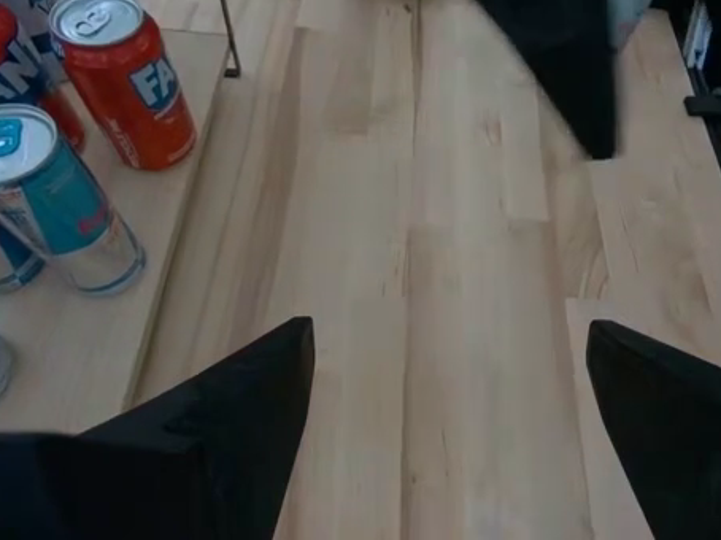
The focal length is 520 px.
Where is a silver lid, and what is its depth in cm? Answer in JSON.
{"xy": [99, 16], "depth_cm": 32.9}
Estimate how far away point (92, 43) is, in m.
0.322
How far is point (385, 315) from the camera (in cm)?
42.7
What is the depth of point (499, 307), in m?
0.444
